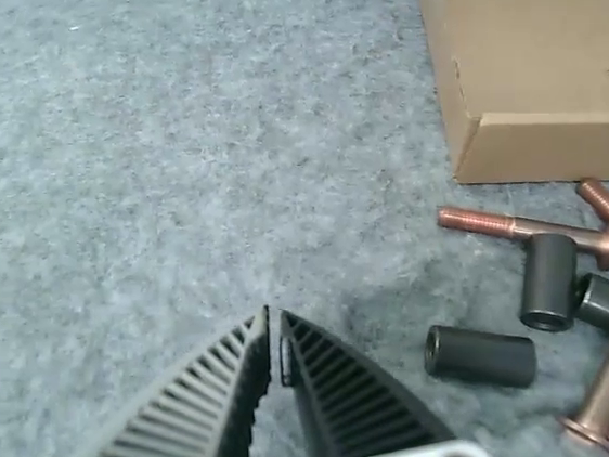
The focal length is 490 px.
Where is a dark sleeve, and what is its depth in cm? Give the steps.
Pixel: (480, 356)
Edge pixels: (477, 382), (484, 331)
Size in the image = sqrt((484 - 477)^2 + (382 - 331)^2) = 51 px
True size ≈ 1.6 cm
Distance from the camera = focal length * true size / size in the image = 490 * 1.6 / 51 = 15.4 cm
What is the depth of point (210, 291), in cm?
18.3
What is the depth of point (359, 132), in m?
0.21
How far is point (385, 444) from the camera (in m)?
0.08
